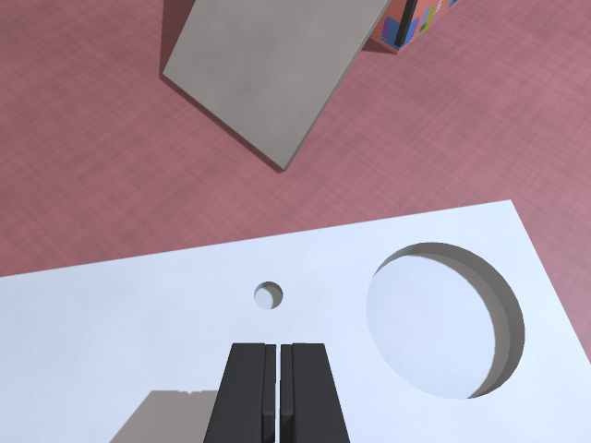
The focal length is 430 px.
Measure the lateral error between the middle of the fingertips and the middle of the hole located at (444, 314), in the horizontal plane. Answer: 60 mm
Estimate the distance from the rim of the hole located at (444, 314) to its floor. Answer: 10 mm
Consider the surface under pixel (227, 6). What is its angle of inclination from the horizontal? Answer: 44°
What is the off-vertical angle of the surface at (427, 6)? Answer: 0°
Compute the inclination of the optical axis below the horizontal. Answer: 62°
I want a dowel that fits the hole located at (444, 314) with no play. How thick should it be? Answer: 52 mm
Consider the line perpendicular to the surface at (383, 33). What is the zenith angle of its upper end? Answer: 90°
